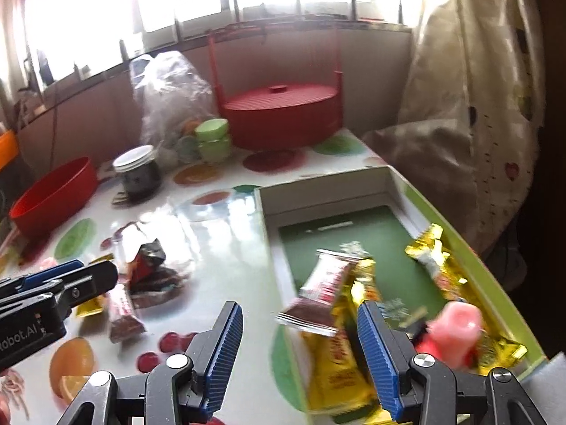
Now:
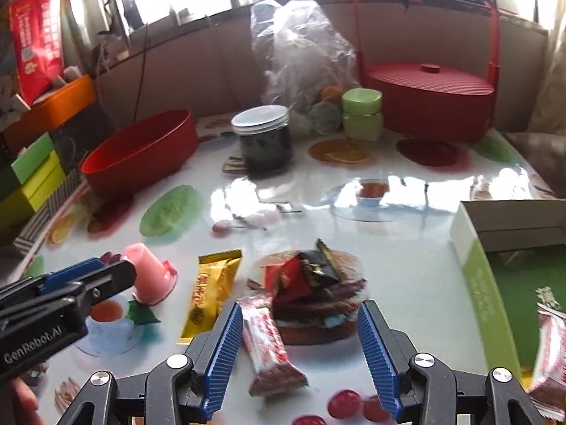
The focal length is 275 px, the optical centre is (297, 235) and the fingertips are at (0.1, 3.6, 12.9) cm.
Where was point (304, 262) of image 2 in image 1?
[142, 250]
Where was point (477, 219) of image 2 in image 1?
[273, 199]
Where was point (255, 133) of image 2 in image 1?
[128, 170]
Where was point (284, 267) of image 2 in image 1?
[136, 258]
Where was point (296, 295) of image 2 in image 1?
[142, 275]
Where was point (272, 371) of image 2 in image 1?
[120, 320]
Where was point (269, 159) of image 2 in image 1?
[142, 189]
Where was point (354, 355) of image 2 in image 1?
[177, 309]
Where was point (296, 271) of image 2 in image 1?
[139, 258]
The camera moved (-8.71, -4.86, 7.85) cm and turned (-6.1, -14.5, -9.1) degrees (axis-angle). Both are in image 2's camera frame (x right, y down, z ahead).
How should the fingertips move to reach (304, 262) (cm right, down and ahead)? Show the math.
Same point in image 1: (142, 250)
Lens distortion: too large to triangulate
Estimated depth: about 18.0 cm
Right of the camera = (x - centre x) * depth / focal length = (304 - 297) * 18.0 / 275 = 0.5 cm
Down from the camera = (y - centre y) * depth / focal length = (262 - 235) * 18.0 / 275 = 1.8 cm
From the fingertips = (right, down, depth) - fingertips = (0.5, 1.8, 18.0) - (0.1, 3.6, 12.9) = (0.4, -1.8, 5.1) cm
Would the fingertips close on that exact spot? no
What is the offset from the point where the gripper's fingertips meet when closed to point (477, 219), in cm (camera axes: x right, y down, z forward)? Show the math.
Same point in image 1: (273, 199)
Lens distortion: too large to triangulate
Estimated depth: about 18.9 cm
Right of the camera: about 14.7 cm
Down from the camera: about -1.4 cm
From the fingertips = (right, down, depth) - fingertips = (14.7, -1.4, 18.9) - (0.1, 3.6, 12.9) = (14.6, -5.0, 6.0) cm
Would the fingertips close on that exact spot? no
